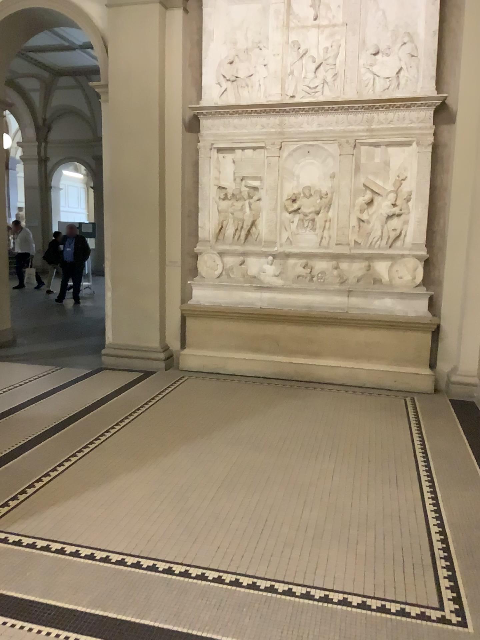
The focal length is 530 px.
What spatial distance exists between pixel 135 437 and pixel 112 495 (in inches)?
34.7

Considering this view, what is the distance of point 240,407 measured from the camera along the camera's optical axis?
15.7 ft

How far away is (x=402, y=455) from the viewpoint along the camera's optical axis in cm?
382

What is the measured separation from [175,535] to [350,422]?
2122mm

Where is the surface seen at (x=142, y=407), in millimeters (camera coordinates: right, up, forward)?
(-860, -780, 4668)

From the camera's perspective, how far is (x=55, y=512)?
115 inches

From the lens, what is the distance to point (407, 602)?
7.49 ft

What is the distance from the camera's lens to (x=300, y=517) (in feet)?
9.69

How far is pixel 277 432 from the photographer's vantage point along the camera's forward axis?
13.8 feet

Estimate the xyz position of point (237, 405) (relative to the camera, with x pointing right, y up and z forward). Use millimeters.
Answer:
(-32, -787, 4844)

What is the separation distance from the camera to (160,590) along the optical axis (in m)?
2.33

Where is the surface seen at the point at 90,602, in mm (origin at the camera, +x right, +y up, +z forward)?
(-633, -1193, 2244)

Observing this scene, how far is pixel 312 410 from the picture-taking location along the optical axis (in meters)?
4.76

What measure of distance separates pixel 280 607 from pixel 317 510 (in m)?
0.84

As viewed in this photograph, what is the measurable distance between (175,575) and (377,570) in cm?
94

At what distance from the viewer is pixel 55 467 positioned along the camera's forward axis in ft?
11.4

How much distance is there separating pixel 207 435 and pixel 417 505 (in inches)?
64.8
